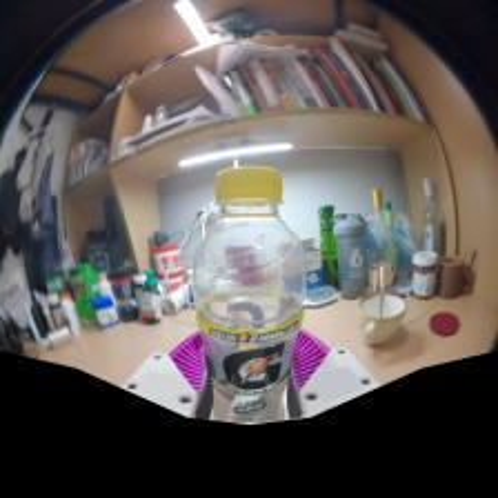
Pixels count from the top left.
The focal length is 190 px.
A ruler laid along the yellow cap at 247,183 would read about 1.2 inches.
